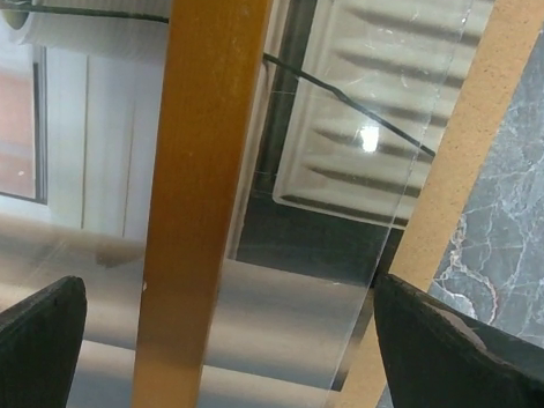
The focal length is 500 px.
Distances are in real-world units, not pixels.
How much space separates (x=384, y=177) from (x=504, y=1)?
0.049 meters

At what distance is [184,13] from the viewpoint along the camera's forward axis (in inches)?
4.19

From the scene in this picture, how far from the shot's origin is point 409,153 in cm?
13.6

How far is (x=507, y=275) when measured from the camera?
0.512ft

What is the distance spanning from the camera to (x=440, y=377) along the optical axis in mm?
102

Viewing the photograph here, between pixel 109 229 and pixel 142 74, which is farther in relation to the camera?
pixel 109 229

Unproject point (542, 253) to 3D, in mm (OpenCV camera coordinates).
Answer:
(79, 15, 152)

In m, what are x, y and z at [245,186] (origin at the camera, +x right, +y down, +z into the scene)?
(-0.008, -0.005, 0.140)

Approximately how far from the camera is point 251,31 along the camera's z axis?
108mm

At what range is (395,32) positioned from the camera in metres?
0.123

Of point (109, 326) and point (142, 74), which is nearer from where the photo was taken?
point (142, 74)

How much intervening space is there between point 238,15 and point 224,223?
50mm

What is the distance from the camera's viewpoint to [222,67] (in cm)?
11.1

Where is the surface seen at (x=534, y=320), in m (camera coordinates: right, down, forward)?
(0.083, 0.037, 0.163)

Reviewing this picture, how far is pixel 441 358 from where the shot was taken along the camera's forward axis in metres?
0.102

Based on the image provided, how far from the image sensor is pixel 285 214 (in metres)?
0.144

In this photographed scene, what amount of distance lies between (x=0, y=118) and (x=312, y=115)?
0.087m

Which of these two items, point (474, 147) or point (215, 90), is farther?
point (474, 147)

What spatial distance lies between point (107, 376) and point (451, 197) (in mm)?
132

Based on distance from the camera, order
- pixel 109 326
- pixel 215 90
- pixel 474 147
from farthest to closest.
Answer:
pixel 109 326 → pixel 474 147 → pixel 215 90

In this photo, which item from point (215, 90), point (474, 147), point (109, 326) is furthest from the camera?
point (109, 326)

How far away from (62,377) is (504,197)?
12.9 centimetres

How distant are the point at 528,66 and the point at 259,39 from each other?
0.069 meters
